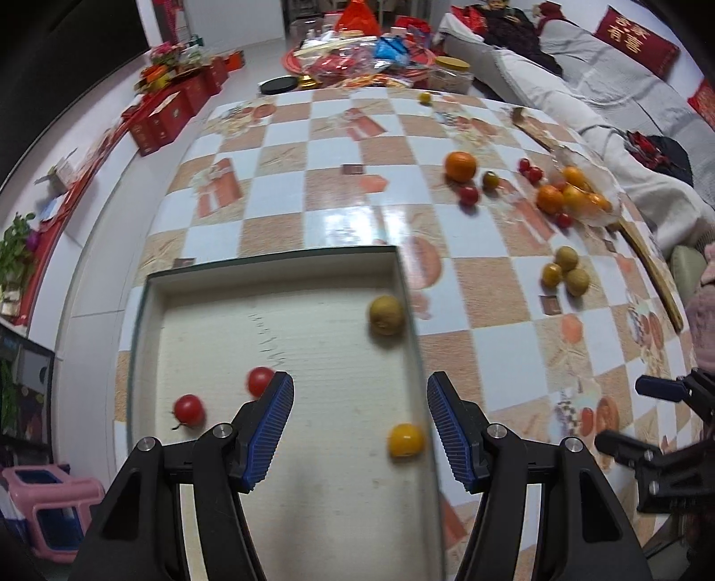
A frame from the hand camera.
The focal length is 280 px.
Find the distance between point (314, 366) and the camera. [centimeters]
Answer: Approximately 18.8 cm
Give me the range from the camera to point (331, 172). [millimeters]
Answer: Approximately 277 mm
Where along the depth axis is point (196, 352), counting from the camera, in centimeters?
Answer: Approximately 18.9 cm
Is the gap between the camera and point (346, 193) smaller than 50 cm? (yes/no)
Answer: Yes
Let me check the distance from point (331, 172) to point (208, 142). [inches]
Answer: Approximately 8.5 in
